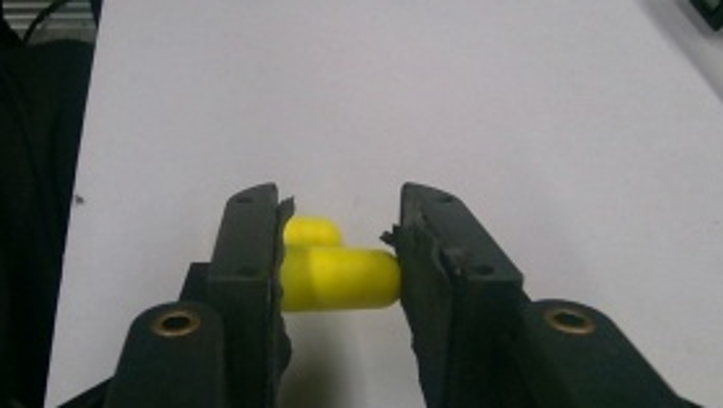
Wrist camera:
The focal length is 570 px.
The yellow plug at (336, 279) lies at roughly 9.0 cm from the camera.
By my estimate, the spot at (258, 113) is 16.0 cm from the camera.
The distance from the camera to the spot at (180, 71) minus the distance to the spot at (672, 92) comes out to -2.6 cm.
